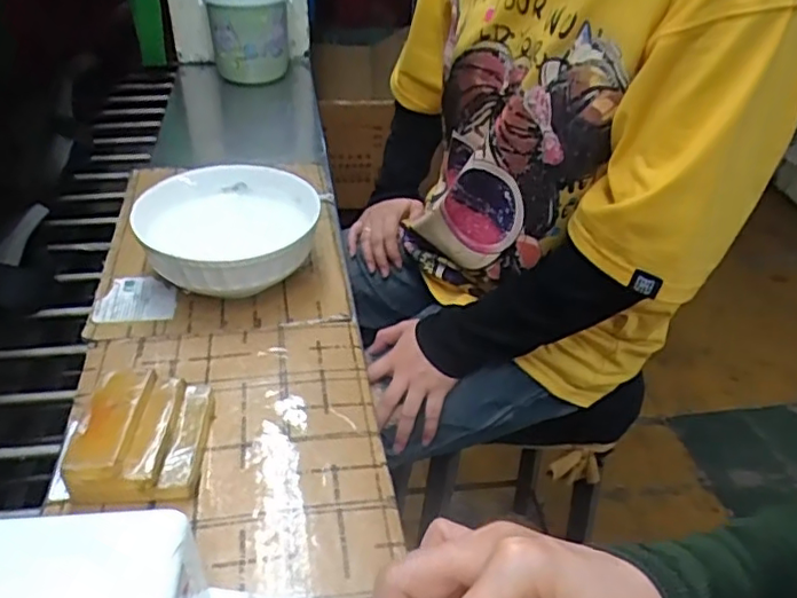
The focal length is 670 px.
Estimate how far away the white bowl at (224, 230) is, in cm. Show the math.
Edges: (128, 218), (319, 216)
Real span ≈ 19.4 cm
Span in the image = √((319 − 128)² + (218 − 216)²) = 191 px
Depth = focal length × real span / span in the image = 670 × 19.4 / 191 = 68.1 cm
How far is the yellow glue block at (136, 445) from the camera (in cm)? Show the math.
Edges: (68, 437), (207, 437)
Real span ≈ 10.1 cm
Span in the image = 207 − 68 = 139 px
Depth = focal length × real span / span in the image = 670 × 10.1 / 139 = 48.7 cm
